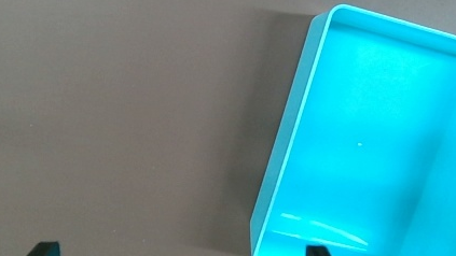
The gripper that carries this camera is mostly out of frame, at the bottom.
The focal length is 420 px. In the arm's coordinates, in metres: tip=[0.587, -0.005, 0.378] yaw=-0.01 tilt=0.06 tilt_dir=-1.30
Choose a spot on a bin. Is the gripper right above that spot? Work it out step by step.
Bin: at (293, 134)
Going straight down, the gripper lands at: (197, 97)
Error right in the picture ≈ 0.104 m
Error up in the picture ≈ -0.026 m
Picture right, in the arm's axes = (cos(yaw), sin(yaw)) = (cos(-0.01), sin(-0.01)) = (1.000, -0.010)
Picture up, in the arm's axes = (-sin(yaw), cos(yaw)) = (0.010, 1.000)
Move = error right × picture right + error up × picture up = 0.104 × (1.000, -0.010) + (-0.026) × (0.010, 1.000) = (0.104, -0.027) m
Target = tip + move = (0.587, -0.005) + (0.104, -0.027) = (0.691, -0.032) m
Length of the move = √(0.104² + (-0.027)²) = 0.107 m
Lined up (within 0.02 m)? 0.107 ≥ 0.02, so no
